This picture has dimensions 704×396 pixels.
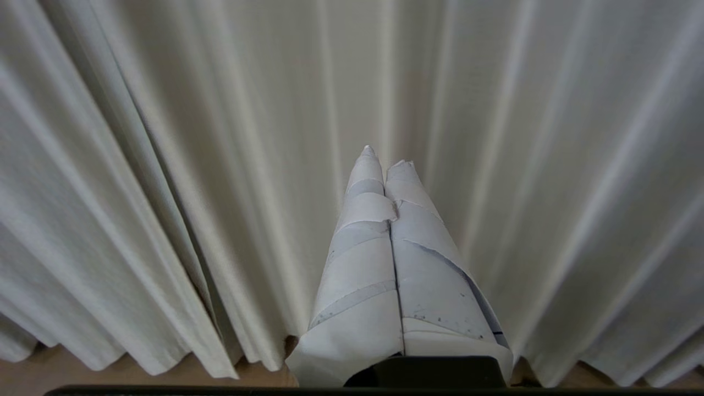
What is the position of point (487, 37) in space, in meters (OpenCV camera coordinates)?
(0.186, -0.231, 0.493)

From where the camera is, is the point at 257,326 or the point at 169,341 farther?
the point at 169,341

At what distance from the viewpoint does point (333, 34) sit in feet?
1.691

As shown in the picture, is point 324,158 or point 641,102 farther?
point 324,158

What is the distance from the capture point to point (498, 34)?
486 mm

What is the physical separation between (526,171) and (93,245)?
0.915 metres

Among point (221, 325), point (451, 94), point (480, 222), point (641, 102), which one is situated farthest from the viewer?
point (221, 325)

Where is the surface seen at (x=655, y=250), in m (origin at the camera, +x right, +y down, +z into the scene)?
(0.539, 0.084, 0.631)

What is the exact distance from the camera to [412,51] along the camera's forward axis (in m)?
0.498

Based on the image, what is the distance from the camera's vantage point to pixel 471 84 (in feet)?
1.777

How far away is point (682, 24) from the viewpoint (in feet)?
1.305

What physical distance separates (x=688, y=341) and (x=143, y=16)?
1.287 metres

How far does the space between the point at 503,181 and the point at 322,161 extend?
0.328 meters

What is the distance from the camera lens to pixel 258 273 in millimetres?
765

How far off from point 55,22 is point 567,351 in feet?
3.898

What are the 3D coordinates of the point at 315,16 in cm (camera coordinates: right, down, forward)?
(-5.2, -25.7, 49.0)

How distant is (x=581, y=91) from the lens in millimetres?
520

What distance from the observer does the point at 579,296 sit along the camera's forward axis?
2.561 feet

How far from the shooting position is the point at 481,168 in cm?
62.3

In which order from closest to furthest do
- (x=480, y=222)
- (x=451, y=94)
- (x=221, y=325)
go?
(x=451, y=94)
(x=480, y=222)
(x=221, y=325)

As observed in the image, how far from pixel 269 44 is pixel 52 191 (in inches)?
22.13

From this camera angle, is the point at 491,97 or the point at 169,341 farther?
the point at 169,341

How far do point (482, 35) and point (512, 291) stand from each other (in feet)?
1.788
